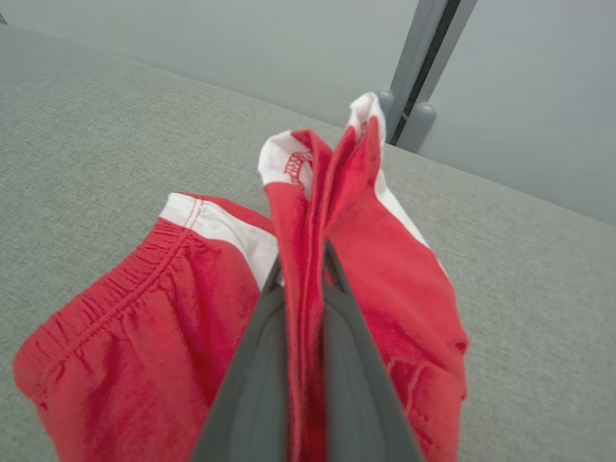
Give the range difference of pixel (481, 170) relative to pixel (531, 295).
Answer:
33.8 cm
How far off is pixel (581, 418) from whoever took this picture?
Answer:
16.1 cm
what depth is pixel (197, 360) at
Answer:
12.6 cm
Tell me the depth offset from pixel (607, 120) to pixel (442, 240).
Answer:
-17.8 cm
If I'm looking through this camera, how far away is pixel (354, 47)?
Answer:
46.1 cm
